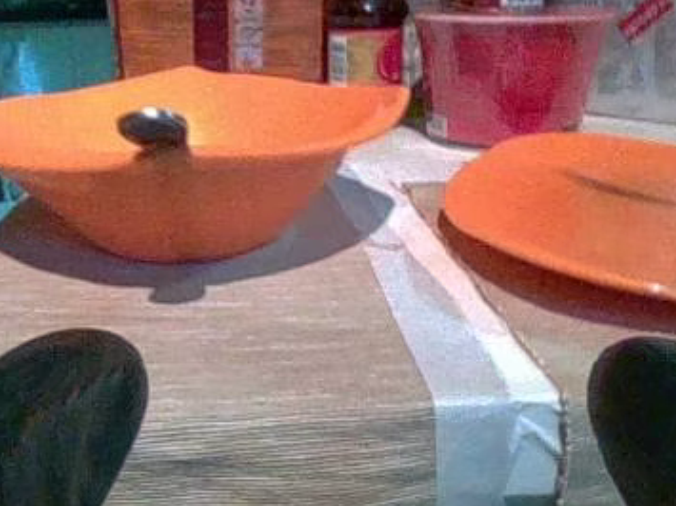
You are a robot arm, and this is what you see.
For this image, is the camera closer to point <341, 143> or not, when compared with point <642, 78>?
Yes.

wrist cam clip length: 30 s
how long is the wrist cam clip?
The clip is 30 s long.

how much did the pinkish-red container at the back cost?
can't tell from a photo

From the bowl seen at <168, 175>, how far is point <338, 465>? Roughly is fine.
110mm.

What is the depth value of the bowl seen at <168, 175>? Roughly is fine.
256mm.

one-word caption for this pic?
Tableware

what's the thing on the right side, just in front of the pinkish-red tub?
an orange plate

